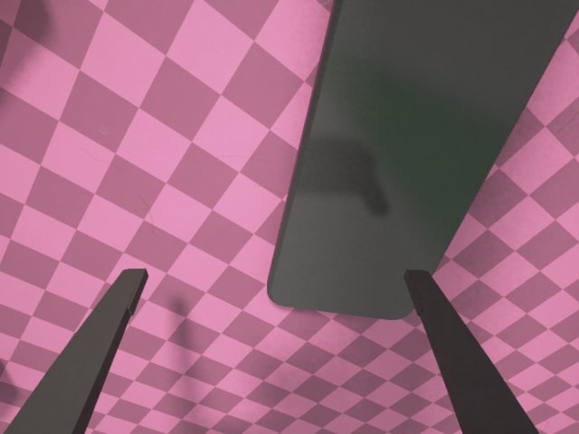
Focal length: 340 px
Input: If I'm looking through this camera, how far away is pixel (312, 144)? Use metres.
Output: 0.119 m
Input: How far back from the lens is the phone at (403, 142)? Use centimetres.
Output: 12.0 cm
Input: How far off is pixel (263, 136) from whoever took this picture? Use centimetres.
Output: 12.5 cm
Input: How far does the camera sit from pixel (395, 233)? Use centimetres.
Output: 14.0 cm
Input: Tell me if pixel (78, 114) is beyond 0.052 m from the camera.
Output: yes
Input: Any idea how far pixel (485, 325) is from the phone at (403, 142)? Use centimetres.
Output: 12.4 cm
